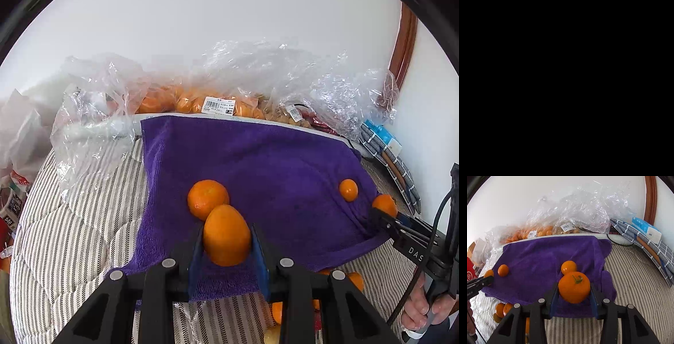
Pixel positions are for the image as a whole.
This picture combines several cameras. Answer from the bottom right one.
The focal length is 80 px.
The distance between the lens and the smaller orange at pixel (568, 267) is 6.7 inches.
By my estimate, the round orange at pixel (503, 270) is 7.5 inches from the camera.
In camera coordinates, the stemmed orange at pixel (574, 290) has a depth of 3.7 inches.
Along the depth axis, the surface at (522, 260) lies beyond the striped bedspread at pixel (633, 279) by 3.4 inches.
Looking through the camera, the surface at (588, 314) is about 4.3 inches away.
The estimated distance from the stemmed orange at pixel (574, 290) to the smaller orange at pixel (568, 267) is 3.1 inches.
